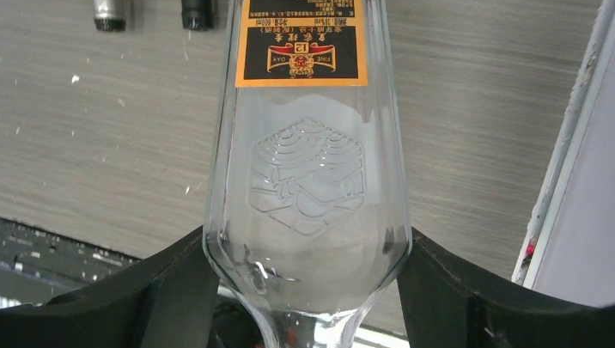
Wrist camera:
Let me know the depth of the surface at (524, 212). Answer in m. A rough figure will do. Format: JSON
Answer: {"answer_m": 0.35}
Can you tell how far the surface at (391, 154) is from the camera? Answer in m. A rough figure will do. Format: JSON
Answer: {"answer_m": 0.12}
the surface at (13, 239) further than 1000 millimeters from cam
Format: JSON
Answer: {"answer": false}
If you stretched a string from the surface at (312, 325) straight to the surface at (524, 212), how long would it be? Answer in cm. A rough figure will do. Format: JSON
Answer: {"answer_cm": 31}
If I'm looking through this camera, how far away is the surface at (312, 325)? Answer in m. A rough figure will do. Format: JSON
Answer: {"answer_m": 0.11}
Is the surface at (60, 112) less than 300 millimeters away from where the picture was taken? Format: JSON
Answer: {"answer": false}
